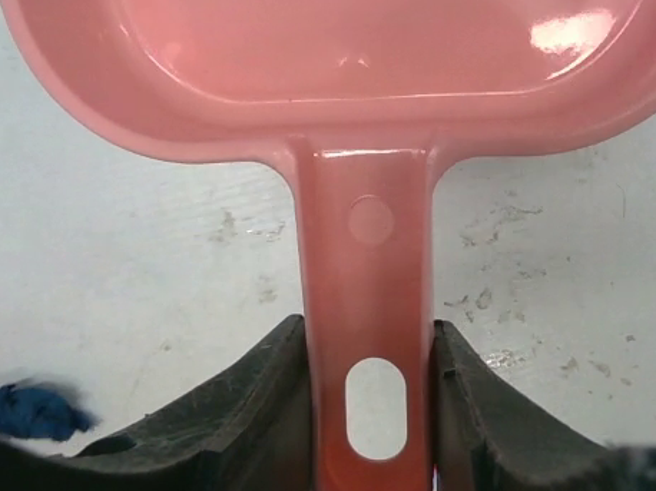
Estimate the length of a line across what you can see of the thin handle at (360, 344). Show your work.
True size ~ 2.4 cm
Opposite edges: (308, 344), (430, 344)
Size in the image = 430 - 308 = 122 px
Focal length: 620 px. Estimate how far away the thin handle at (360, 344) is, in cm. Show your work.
Distance = focal length * true size / size in the image = 620 * 2.4 / 122 = 12.2 cm
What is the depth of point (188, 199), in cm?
32.0
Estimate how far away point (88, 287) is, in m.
0.33
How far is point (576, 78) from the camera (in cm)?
13.2
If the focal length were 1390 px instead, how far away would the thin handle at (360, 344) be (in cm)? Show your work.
Distance = focal length * true size / size in the image = 1390 * 2.4 / 122 = 27.3 cm
